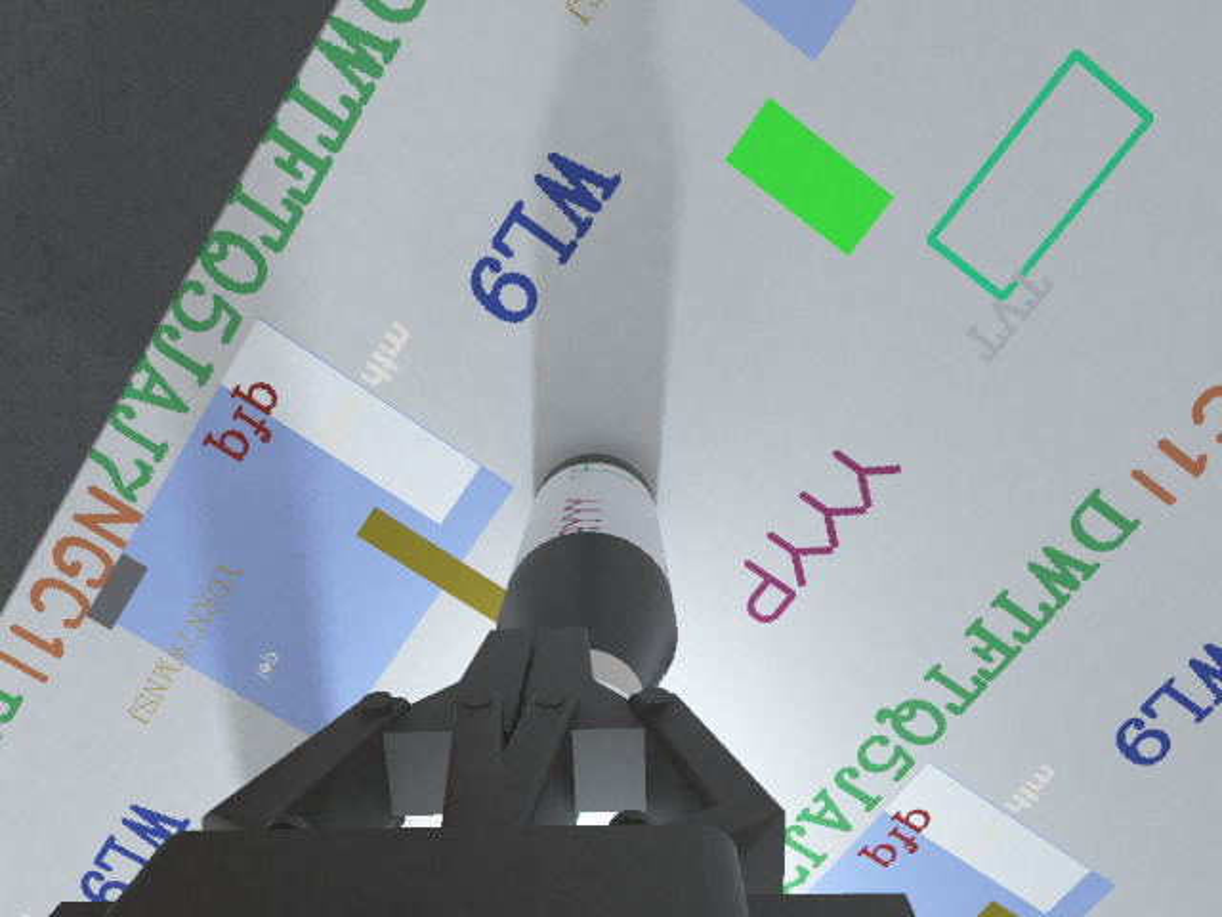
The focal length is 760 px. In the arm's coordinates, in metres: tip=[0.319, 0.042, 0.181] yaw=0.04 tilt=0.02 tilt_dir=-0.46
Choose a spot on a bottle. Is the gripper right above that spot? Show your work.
Bottle: pixel (598, 570)
Going straight down, the gripper lands at: (578, 439)
Error right in the image ≈ 0.010 m
Error up in the image ≈ -0.009 m
Image right, in the arm's axes = (cos(yaw), sin(yaw)) = (cos(0.04), sin(0.04)) = (0.999, 0.040)
Image up, in the arm's axes = (-sin(yaw), cos(yaw)) = (-0.040, 0.999)
Move = error right × image right + error up × image up = 0.010 × (0.999, 0.040) + (-0.009) × (-0.040, 0.999) = (0.010, -0.009) m
New position = tip + move = (0.319, 0.042) + (0.010, -0.009) = (0.329, 0.033) m
Length of the move = √(0.010² + (-0.009)²) = 0.013 m
Lined up (within 0.02 m)? 0.013 < 0.02, so yes
